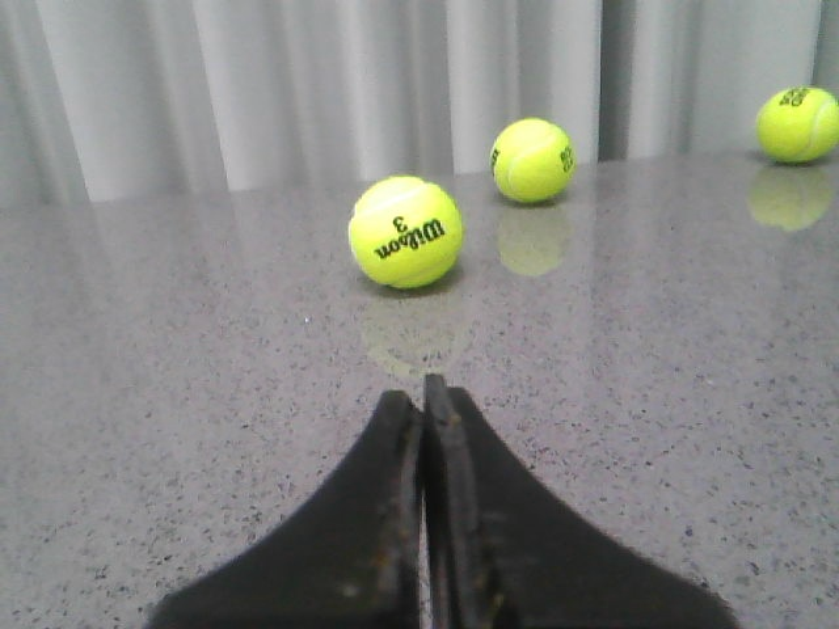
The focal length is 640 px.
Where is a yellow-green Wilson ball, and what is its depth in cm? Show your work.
Pixel: (404, 232)
Endpoints: (352, 215), (459, 251)
Size in pixels = sqrt((459 - 352)**2 + (251 - 215)**2) = 113 px
True size ~ 6.6 cm
Distance from the camera = focal length * true size / size in pixels = 640 * 6.6 / 113 = 37.4 cm
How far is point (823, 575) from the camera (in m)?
0.185
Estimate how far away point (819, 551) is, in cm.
19.3
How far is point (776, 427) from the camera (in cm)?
24.7
